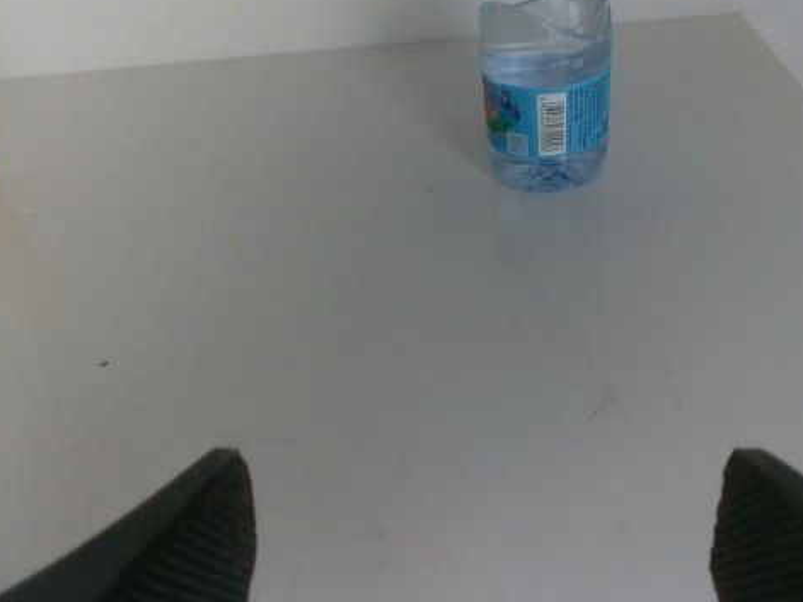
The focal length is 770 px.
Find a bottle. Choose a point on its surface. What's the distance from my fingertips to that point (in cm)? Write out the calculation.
Where the fingertips would meet: at (489, 499), depth ≈ 11.9 cm
Bottle: at (546, 24), depth ≈ 36.0 cm
Ahead = object depth - fingertip depth = 36.0 - 11.9 = 24.1 cm
Right of the fingertips ≈ 4.0 cm
Down from the fingertips ≈ -15.7 cm
Distance = √(ahead² + right² + down²) = √(24.1² + 4.0² + (-15.7)²) = 29.0 cm
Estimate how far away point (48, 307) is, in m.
0.384
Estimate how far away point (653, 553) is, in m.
0.247
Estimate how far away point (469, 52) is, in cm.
58.1
